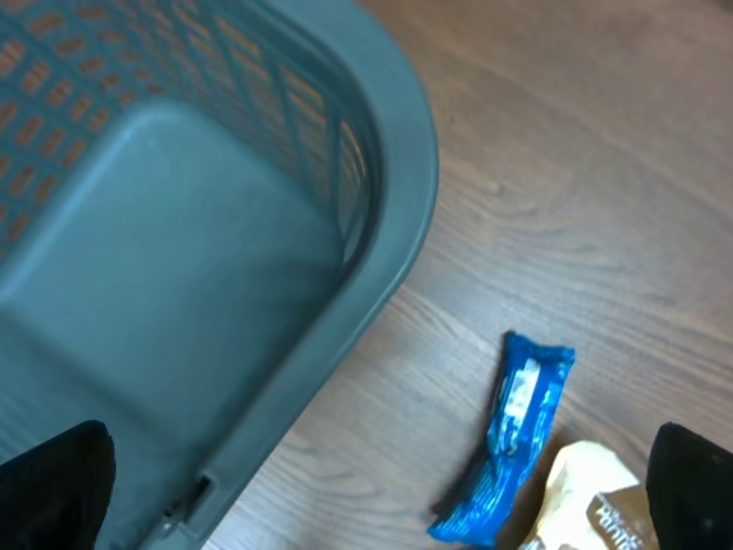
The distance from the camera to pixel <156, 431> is 43.3 centimeters.
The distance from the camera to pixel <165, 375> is 43.7 centimeters.
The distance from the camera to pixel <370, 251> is 16.7 centimeters.
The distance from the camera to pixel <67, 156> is 42.0 centimeters.
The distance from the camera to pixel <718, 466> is 7.3 centimeters.
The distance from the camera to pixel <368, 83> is 16.4 centimeters.
